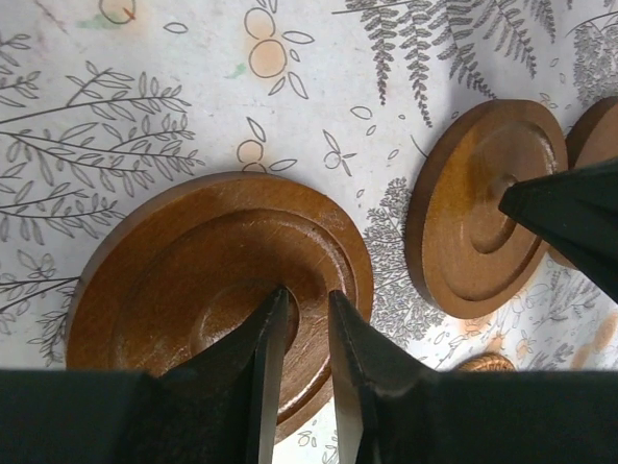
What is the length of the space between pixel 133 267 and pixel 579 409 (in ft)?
0.360

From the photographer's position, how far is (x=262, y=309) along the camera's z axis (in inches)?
4.60

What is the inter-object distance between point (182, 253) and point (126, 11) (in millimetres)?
66

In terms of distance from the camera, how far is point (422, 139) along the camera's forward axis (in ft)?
0.558

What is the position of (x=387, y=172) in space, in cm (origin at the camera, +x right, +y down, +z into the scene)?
(3.2, -2.4, 16.5)

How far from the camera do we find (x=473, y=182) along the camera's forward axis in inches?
7.14

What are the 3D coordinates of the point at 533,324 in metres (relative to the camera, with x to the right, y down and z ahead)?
(0.153, 0.063, 0.271)

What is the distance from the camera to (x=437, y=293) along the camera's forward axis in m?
0.187

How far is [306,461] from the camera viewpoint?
0.625 ft

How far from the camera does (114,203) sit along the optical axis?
0.116 m

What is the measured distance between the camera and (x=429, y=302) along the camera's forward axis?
0.196 metres

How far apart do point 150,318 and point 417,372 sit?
0.085 metres

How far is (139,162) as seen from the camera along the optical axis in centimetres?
11.6

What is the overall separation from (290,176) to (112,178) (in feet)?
0.186

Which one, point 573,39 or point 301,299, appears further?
point 573,39

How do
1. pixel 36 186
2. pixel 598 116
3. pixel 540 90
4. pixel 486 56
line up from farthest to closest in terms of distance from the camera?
pixel 598 116 > pixel 540 90 > pixel 486 56 > pixel 36 186

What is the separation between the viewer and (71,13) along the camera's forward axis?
3.90 inches

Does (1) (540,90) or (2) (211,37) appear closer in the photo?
(2) (211,37)

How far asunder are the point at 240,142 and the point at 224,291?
49 millimetres

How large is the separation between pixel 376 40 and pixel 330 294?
0.092 metres

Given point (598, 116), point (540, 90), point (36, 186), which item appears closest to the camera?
point (36, 186)

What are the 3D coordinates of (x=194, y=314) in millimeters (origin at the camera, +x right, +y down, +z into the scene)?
(-37, 27, 131)

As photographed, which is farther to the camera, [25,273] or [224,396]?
[25,273]
